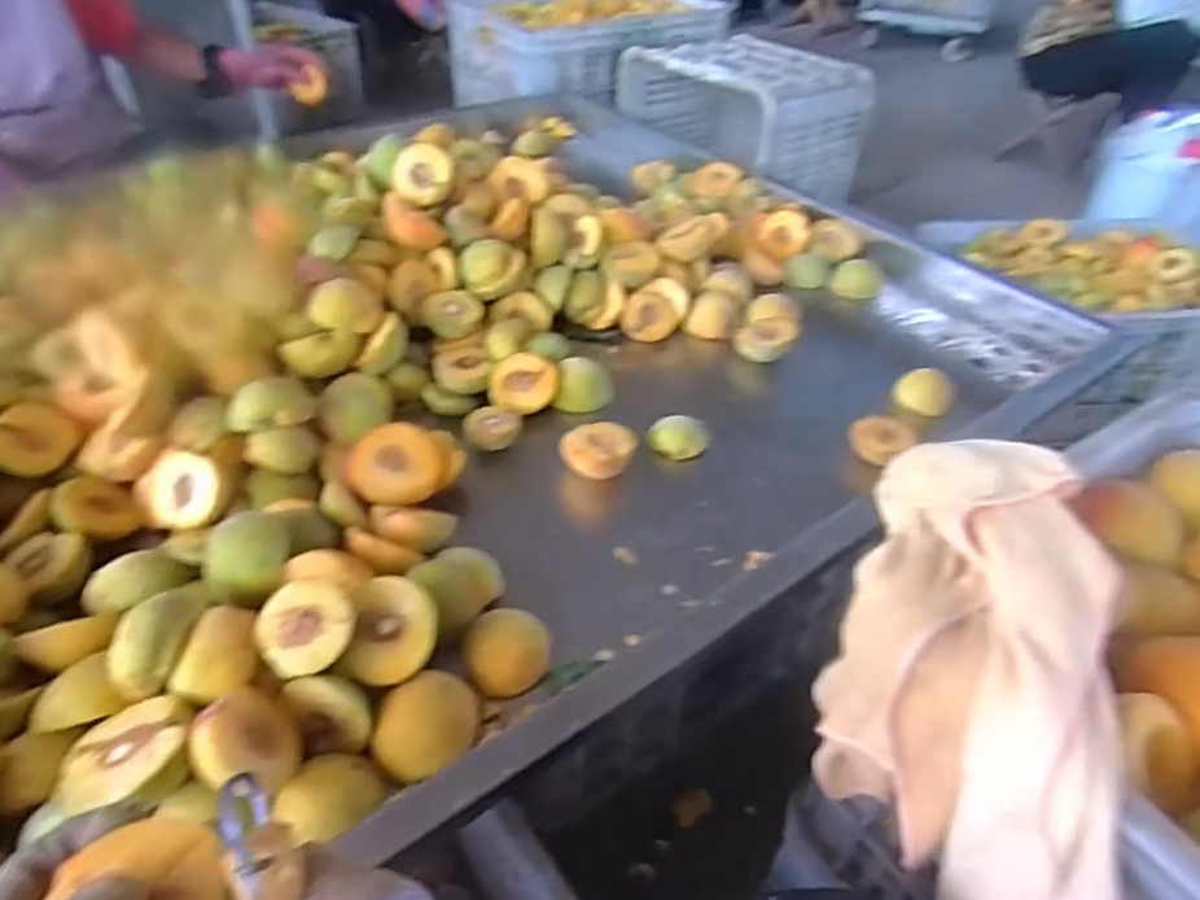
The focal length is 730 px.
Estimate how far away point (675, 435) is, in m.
0.68
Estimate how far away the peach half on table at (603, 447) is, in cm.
65.8
